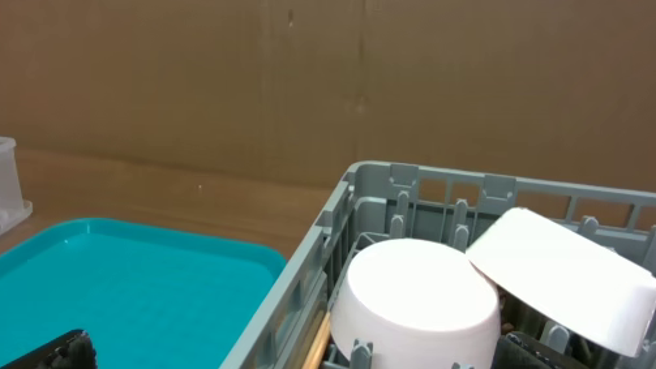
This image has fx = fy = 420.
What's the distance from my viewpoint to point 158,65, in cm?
66.3 cm

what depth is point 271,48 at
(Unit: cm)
60.5 cm

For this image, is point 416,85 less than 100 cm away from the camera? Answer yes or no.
Yes

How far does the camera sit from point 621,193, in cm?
40.9 cm

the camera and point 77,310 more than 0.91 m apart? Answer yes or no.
No

